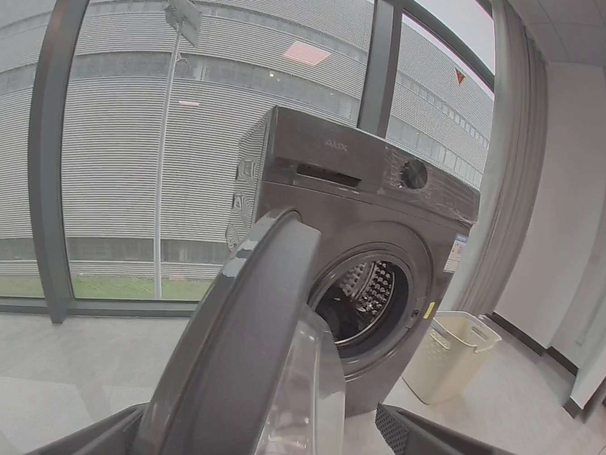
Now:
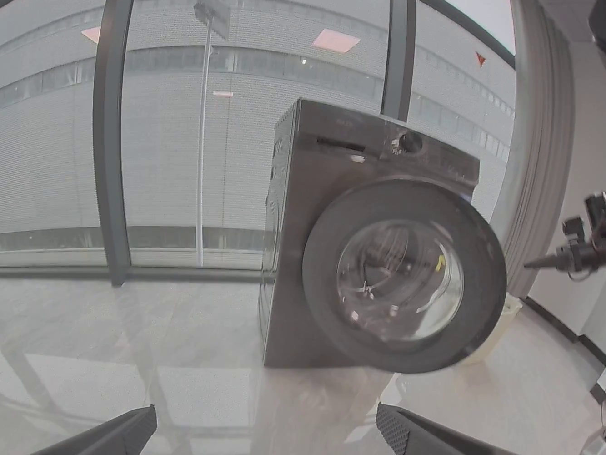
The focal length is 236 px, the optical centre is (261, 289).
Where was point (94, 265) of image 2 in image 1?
[35, 296]
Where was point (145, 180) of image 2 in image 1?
[88, 199]
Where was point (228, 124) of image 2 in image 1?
[186, 136]
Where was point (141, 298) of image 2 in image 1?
[85, 339]
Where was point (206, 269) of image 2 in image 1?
[160, 300]
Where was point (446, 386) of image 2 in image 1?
hidden
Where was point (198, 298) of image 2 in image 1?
[151, 338]
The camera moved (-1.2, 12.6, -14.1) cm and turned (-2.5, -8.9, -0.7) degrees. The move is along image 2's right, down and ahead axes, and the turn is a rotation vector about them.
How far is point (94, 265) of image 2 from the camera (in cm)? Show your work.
Match in image 1: (35, 296)
Lens distortion: too large to triangulate
Estimated depth ≈ 133.6 cm
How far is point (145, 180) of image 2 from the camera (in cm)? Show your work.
Match in image 1: (88, 199)
Lens distortion: too large to triangulate
Estimated depth ≈ 113.2 cm
